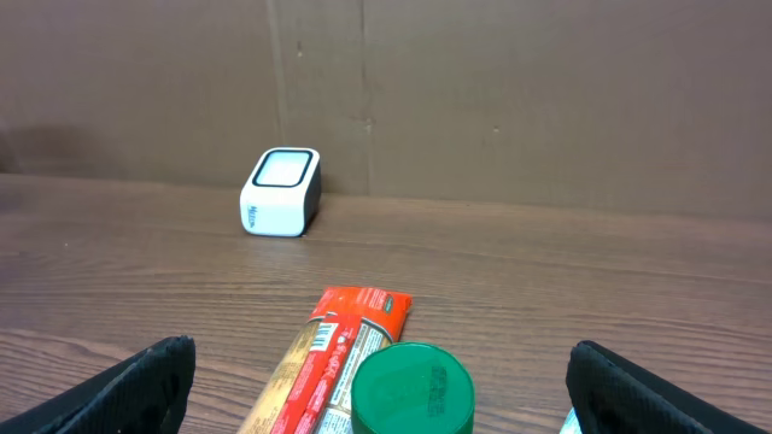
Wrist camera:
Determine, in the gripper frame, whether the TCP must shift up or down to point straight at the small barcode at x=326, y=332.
Down
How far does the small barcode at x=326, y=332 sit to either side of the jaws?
Left by 4.4 centimeters
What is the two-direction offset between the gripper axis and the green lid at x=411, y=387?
Right by 1.5 centimeters, down by 9.4 centimeters
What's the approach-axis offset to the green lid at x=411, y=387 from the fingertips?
Approximately 7.5 centimeters
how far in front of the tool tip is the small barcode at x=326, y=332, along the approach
Approximately 16.2 centimeters
